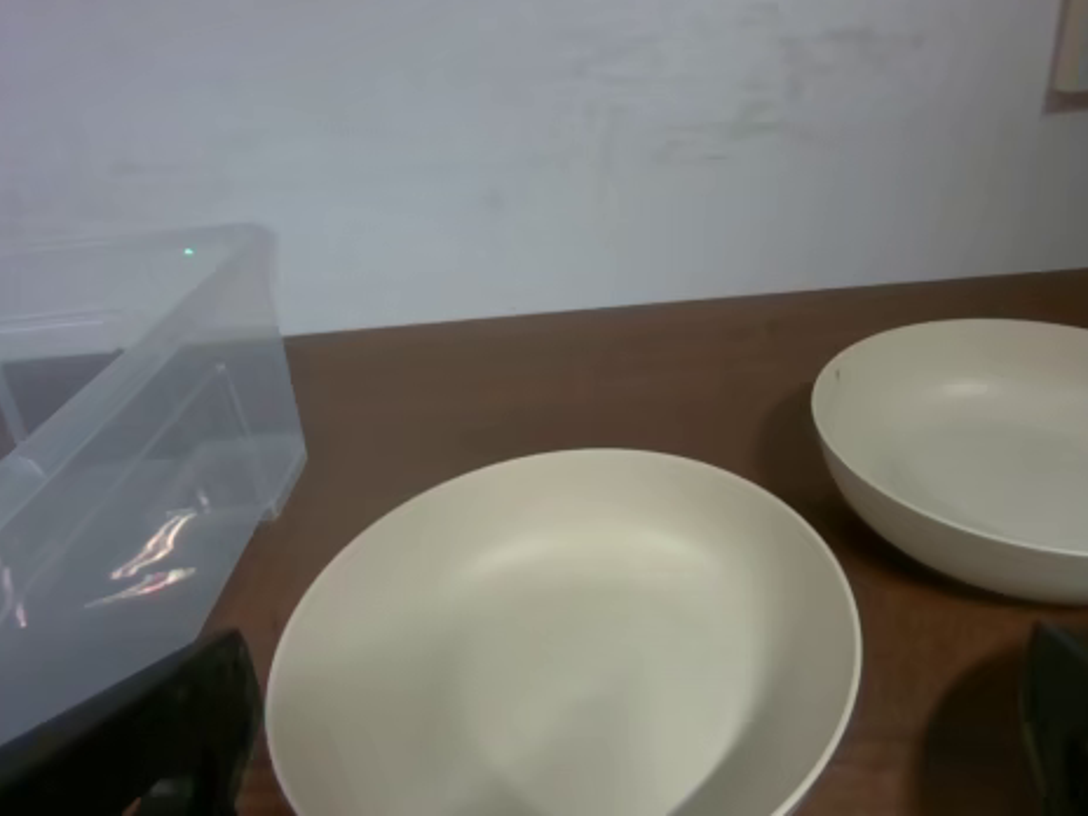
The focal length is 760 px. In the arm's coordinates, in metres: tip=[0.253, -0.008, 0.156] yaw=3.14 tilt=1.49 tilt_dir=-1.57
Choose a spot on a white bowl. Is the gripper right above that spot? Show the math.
White bowl: pixel (1068, 467)
Going straight down, the gripper lands: below the image
Gap right in the image ≈ 0.217 m
Gap up in the image ≈ 0.256 m
Image right, in the arm's axes = (cos(yaw), sin(yaw)) = (cos(3.14), sin(3.14)) = (-1.000, 0.002)
Image up, in the arm's axes = (-sin(yaw), cos(yaw)) = (-0.002, -1.000)
Move = gap right * image right + gap up * image up = 0.217 * (-1.000, 0.002) + 0.256 * (-0.002, -1.000) = (-0.218, -0.256) m
Goal = tip + move = (0.253, -0.008) + (-0.218, -0.256) = (0.035, -0.264) m
Length of the move = sqrt((-0.218)^2 + (-0.256)^2) = 0.336 m
Lined up (within 0.02 m)? 0.336 >= 0.02, so no
